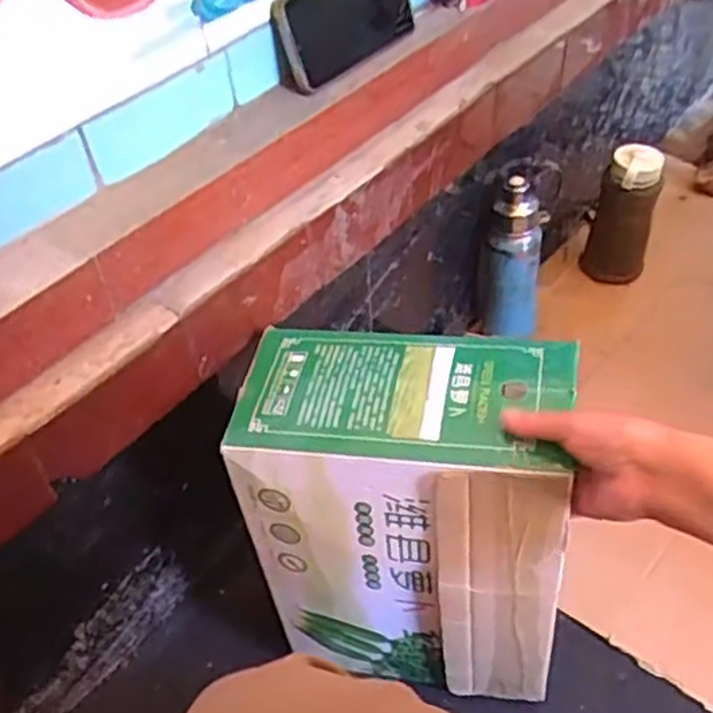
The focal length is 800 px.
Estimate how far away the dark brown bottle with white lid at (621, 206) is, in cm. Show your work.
Edge pixels: (645, 144), (605, 284)
Actual size ≈ 21.9 cm
Apparent size = √((645 - 605)² + (284 - 144)²) = 146 px
Depth = focal length × actual size / apparent size = 800 × 21.9 / 146 = 120.0 cm
